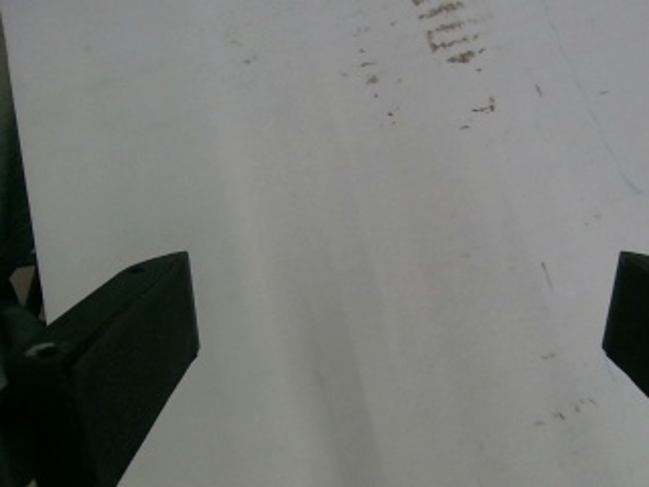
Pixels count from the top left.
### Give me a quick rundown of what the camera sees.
A pale, flat surface fills most of the view, with brown scuffs near the top, smaller dark specks and a faint blue line on the right. Black gripper fingers stick in from the left and right edges. Some dark clutter shows past the surface's left edge.

### Measure the spot at pixel (x=57, y=250) to the spot at pixel (x=516, y=370), straight line. (Unit: meters) Digits only.
0.227

### Estimate how far the spot at pixel (x=639, y=262) lies from the sheet near (x=388, y=252) in the physical scene. (Unit: meters) Digits only.
0.141

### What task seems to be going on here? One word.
Unclear

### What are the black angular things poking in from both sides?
They look like the gripper's own fingers.

### Determine whether the spot at pixel (x=516, y=370) is positioned at a distance of less than 0.1 m from the camera. True or false?
false

